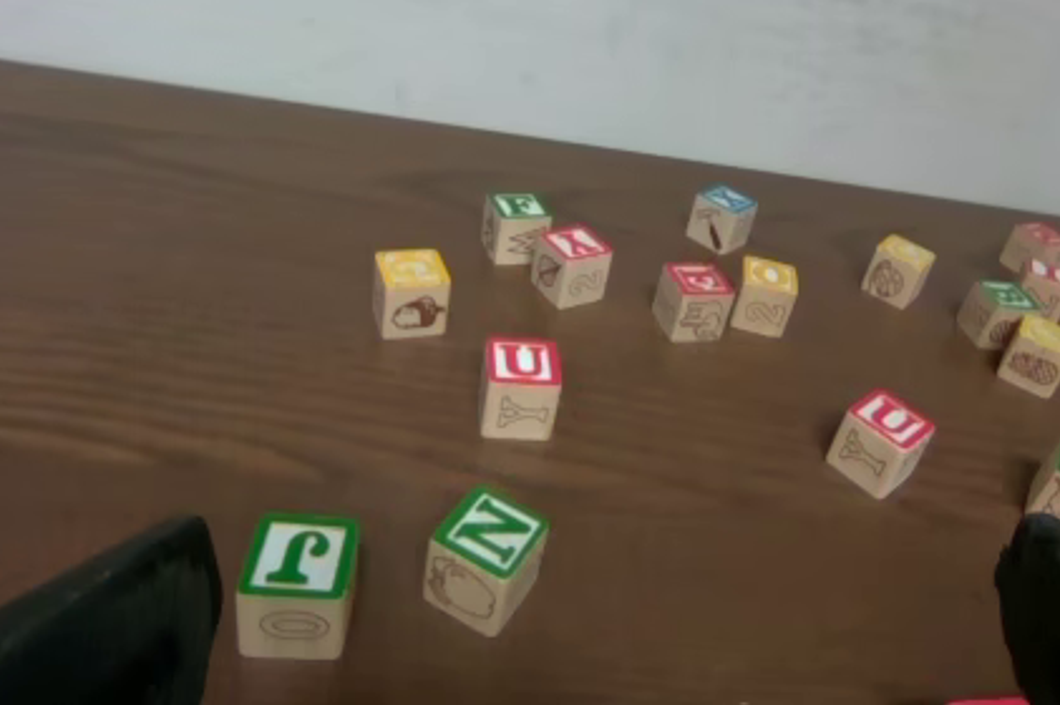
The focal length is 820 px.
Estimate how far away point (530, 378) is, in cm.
33.1
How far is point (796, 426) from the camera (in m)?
0.387
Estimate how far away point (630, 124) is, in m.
0.621
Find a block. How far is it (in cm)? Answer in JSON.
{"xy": [487, 545], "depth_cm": 25.9}
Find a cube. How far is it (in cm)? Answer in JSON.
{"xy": [885, 434], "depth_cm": 34.5}
